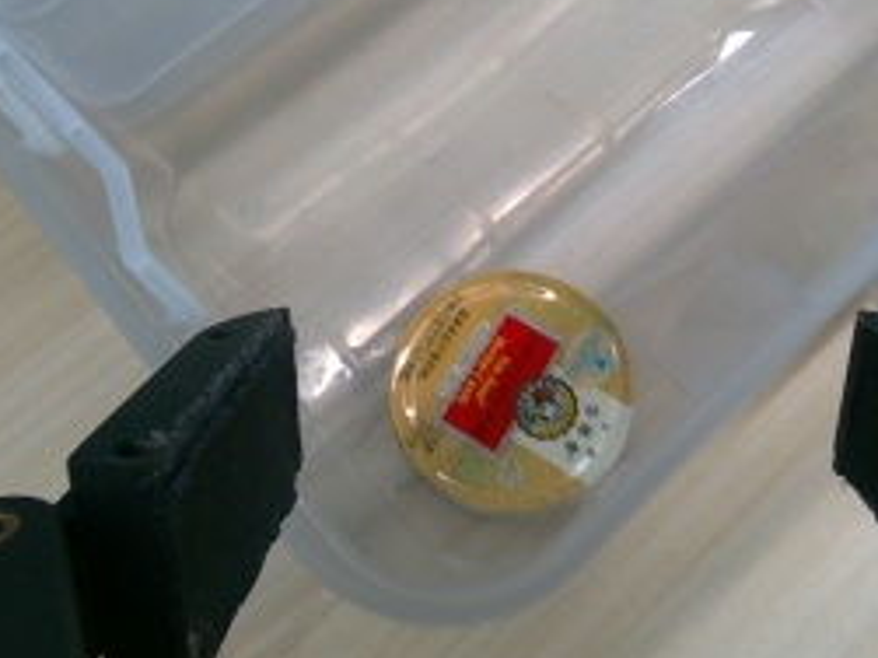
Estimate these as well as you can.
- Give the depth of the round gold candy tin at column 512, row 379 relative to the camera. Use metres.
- Roughly 0.216 metres.
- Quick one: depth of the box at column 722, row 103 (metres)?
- Roughly 0.270 metres.
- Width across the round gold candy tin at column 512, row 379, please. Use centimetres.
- Roughly 6.7 centimetres.
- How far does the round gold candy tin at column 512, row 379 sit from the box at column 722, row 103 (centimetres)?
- Roughly 13.1 centimetres.
